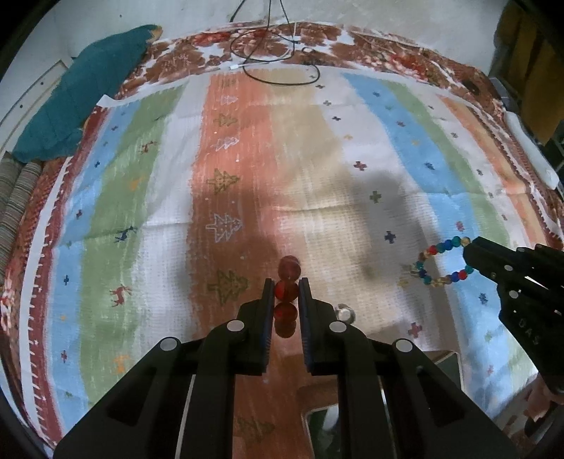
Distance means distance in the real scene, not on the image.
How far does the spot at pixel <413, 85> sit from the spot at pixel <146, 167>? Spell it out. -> Seventy-two centimetres.
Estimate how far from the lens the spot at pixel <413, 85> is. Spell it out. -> Forty-six centimetres.
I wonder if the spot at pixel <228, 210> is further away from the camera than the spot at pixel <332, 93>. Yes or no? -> No.
